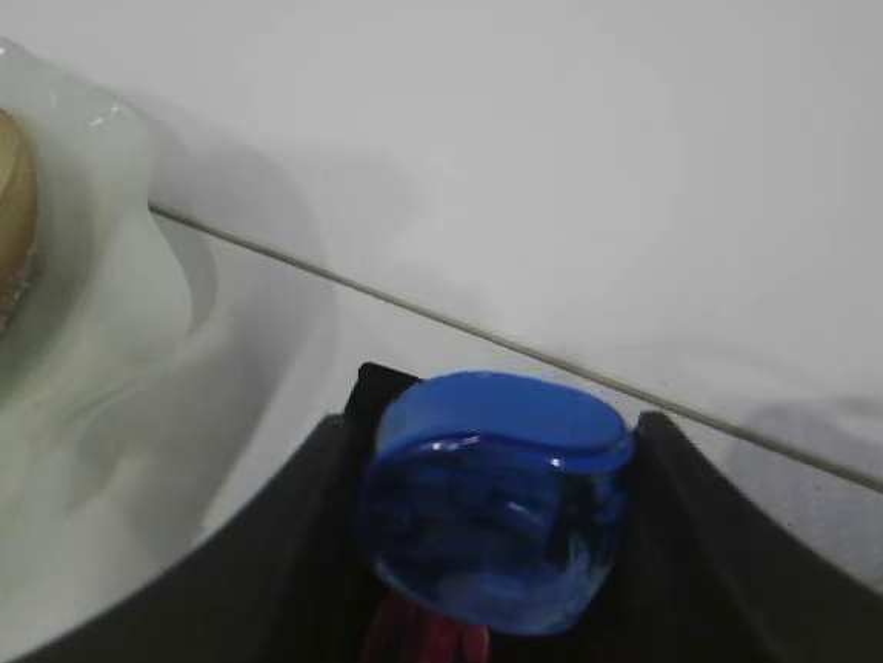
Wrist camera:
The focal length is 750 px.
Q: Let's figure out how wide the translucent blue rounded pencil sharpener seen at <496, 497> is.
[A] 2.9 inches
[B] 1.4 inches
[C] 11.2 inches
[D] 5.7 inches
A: [B] 1.4 inches
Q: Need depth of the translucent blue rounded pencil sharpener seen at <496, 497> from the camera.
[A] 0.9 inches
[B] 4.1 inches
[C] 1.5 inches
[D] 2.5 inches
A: [B] 4.1 inches
